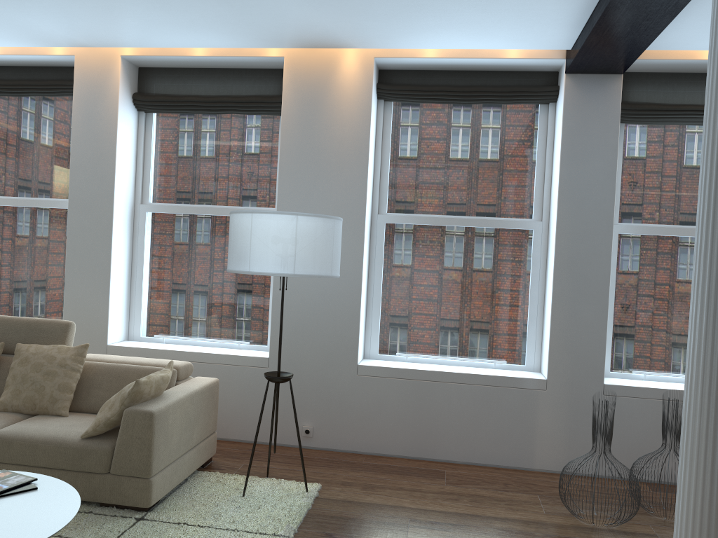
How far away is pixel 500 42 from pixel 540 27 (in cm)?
35

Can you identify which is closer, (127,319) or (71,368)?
(71,368)

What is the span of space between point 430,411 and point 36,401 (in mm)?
2677

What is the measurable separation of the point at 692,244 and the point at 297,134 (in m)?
3.10

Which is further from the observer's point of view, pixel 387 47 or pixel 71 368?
pixel 387 47

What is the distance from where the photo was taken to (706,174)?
2168 millimetres

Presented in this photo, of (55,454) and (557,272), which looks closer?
(55,454)

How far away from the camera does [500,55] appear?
4.54 metres

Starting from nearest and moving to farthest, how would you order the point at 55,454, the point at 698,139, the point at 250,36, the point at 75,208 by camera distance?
the point at 55,454 < the point at 250,36 < the point at 698,139 < the point at 75,208

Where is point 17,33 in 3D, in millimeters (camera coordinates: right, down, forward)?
(-2511, -1728, 4568)

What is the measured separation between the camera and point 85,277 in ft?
16.5

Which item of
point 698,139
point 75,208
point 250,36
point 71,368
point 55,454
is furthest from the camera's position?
point 75,208

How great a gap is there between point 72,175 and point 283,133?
5.85ft

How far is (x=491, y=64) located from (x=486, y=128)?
0.49 meters

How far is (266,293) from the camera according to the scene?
16.9ft

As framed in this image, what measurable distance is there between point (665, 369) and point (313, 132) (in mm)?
3227

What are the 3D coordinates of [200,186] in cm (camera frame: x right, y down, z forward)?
(-134, -70, 528)

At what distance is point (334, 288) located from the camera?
4.74 m

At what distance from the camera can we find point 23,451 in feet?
11.5

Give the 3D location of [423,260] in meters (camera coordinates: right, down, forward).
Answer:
(0.52, -0.07, 4.97)

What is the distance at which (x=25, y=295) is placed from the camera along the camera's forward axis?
5.48 meters

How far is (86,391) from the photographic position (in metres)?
4.05

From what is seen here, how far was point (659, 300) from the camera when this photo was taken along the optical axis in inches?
186
